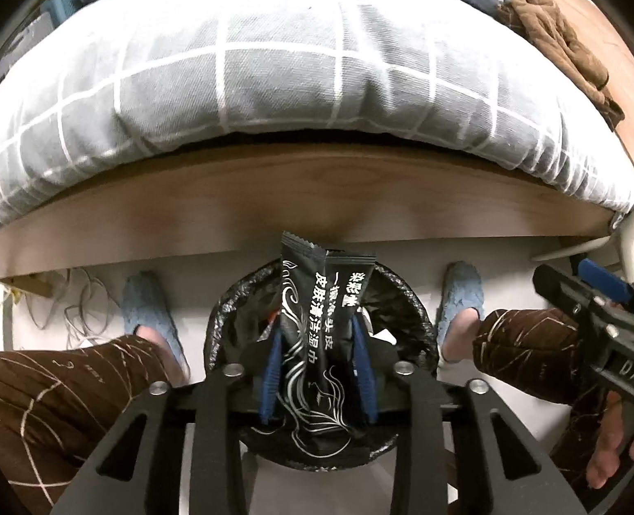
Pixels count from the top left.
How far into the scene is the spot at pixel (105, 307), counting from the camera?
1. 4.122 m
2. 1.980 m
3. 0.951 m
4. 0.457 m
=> 4
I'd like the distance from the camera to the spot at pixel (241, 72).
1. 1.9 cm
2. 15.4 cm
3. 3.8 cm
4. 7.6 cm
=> 4
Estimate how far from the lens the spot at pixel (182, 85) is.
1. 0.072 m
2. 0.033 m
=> 1
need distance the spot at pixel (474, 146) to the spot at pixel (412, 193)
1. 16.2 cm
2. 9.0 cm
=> 2
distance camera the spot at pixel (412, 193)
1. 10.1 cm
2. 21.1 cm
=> 2
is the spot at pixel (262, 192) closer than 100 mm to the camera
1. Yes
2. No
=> 2
